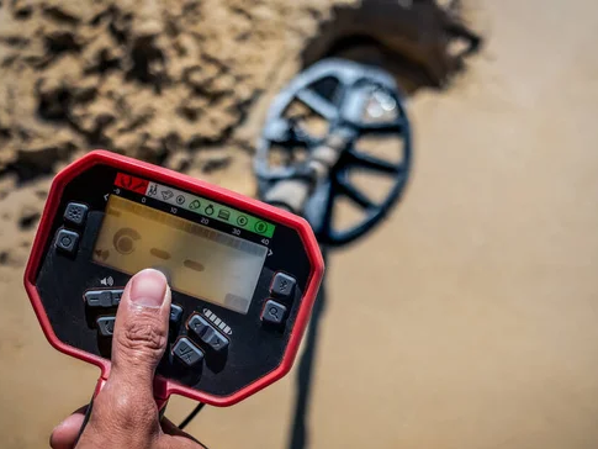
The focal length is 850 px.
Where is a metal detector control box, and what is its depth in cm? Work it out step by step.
Location: (200, 262)
Edges: (42, 222), (306, 323)
Span in pixels = √((306 − 42)² + (323 − 222)²) = 283 px
Physical span ≈ 14.1 cm
Distance from the camera = focal length × physical span / span in pixels = 850 × 14.1 / 283 = 42.3 cm
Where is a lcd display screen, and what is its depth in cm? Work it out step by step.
Location: (180, 253)
Edges: (101, 225), (257, 281)
Span in pixels = √((257 − 101)² + (281 − 225)²) = 166 px
Physical span ≈ 8.2 cm
Distance from the camera = focal length × physical span / span in pixels = 850 × 8.2 / 166 = 42.0 cm
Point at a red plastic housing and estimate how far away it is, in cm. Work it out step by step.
Location: (208, 193)
Edges: (43, 212), (307, 318)
Span in pixels = √((307 − 43)² + (318 − 212)²) = 284 px
Physical span ≈ 13.9 cm
Distance from the camera = focal length × physical span / span in pixels = 850 × 13.9 / 284 = 41.6 cm
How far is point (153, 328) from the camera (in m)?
0.396
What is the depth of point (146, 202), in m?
0.419
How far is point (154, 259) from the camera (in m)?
0.422
